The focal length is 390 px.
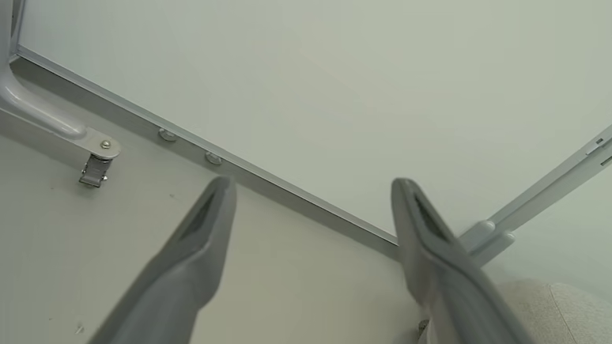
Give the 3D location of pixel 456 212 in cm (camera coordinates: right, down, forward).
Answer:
(32.3, 8.6, 82.7)

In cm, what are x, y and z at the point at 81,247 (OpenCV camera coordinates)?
(-32.6, 10.9, 55.3)

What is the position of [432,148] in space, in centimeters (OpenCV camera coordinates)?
(23.9, -4.5, 72.9)

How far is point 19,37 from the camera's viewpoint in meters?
0.614

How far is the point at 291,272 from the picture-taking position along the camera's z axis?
74.5 cm

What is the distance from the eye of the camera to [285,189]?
0.805m

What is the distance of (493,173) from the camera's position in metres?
0.760

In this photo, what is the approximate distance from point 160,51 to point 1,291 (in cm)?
40.8

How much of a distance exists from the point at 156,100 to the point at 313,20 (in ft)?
1.022

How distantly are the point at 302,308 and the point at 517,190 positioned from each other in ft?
1.619

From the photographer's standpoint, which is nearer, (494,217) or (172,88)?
(172,88)

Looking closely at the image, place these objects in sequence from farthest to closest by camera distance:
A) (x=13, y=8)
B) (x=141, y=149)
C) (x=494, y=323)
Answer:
(x=141, y=149), (x=13, y=8), (x=494, y=323)

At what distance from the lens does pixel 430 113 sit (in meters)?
0.682

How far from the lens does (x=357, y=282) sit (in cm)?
82.4

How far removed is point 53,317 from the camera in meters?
0.476

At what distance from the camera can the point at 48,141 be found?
2.067 ft

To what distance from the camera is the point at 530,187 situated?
0.781 metres

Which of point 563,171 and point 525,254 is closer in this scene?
point 563,171

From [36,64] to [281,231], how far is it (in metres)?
0.541

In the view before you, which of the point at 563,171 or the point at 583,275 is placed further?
the point at 583,275

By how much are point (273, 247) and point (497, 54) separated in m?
0.522

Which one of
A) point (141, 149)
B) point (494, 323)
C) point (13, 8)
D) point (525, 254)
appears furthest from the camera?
point (525, 254)
